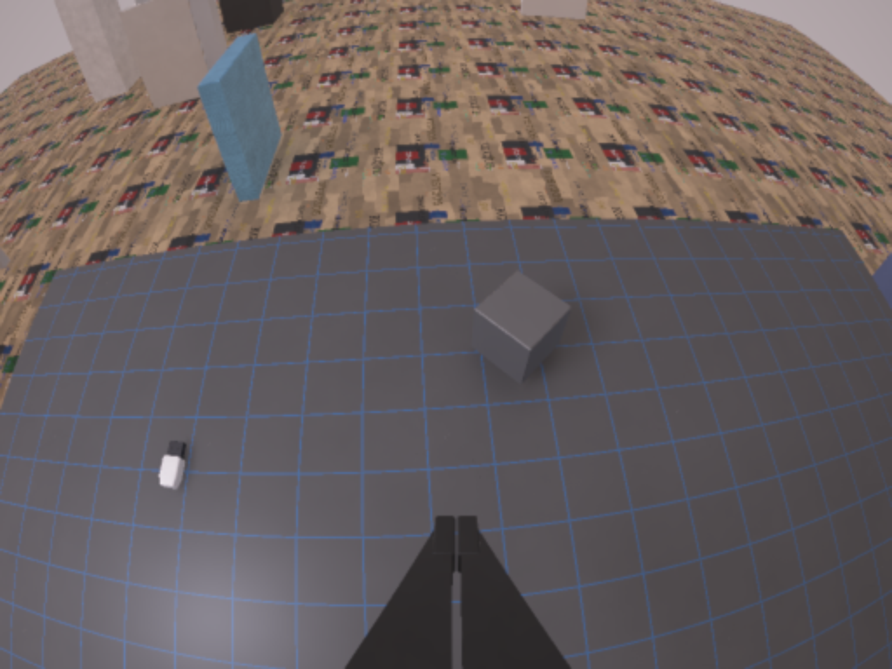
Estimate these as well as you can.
Query: please estimate depth for the plug seen at (173, 464)
In centimeters, please.
Result: 26.2
Query: please estimate depth for the spot at pixel (464, 288)
In centimeters, please.
Result: 35.2
Query: please estimate depth for the spot at pixel (74, 345)
In centimeters, please.
Result: 32.5
Query: please estimate depth for the spot at pixel (129, 513)
In centimeters, please.
Result: 24.9
Query: left or right to line up w/ the plug seen at (173, 464)?
Result: left
Query: Estimate the sideways and vertical offset of the spot at pixel (129, 513) from the gripper's line of sight. In centimeters, please. Positive means right and up.
Result: -22.2, -6.2
